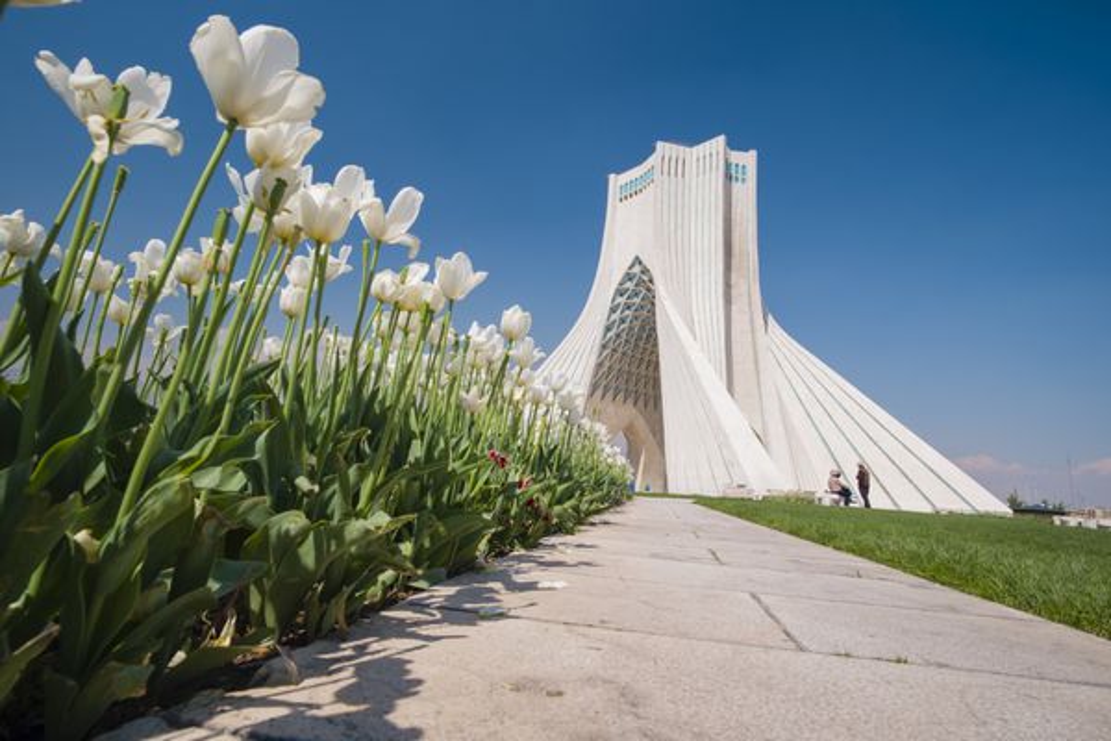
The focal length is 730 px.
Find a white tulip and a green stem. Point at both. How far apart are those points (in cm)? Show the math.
White tulip: at (100, 99), depth ≈ 44.9 cm
Green stem: at (145, 317), depth ≈ 45.3 cm
Gap across the image ≈ 13.6 cm
Depth gap = 45.3 - 44.9 = 0.4 cm
Distance = √(gap across the image² + depth gap²) = √(13.6² + 0.4²) = 13.6 cm
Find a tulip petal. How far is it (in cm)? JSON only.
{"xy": [221, 63], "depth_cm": 46.2}
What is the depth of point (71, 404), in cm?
45.8
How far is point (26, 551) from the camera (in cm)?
39.1
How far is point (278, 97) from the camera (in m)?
0.47
